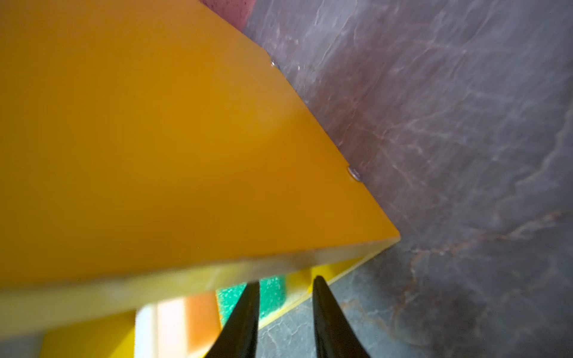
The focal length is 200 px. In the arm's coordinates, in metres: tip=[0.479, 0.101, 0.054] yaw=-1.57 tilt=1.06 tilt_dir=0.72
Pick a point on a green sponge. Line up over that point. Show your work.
Green sponge: pixel (273, 285)
Going straight down, the gripper lands at: (329, 276)
Offset right in the image: about -0.011 m
Offset up in the image: about -0.001 m
Image right, in the arm's axes = (cos(yaw), sin(yaw)) = (cos(-1.57), sin(-1.57)) = (0.001, -1.000)
Image up, in the arm's axes = (-sin(yaw), cos(yaw)) = (1.000, 0.001)
Move = offset right * image right + offset up * image up = -0.011 * (0.001, -1.000) + (-0.001) * (1.000, 0.001) = (-0.001, 0.011) m
New position = tip + move = (0.479, 0.101) + (-0.001, 0.011) = (0.478, 0.112) m
Distance to move = sqrt((-0.001)^2 + 0.011^2) = 0.011 m
Lined up before moving (within 0.02 m)? 0.011 < 0.02, so yes
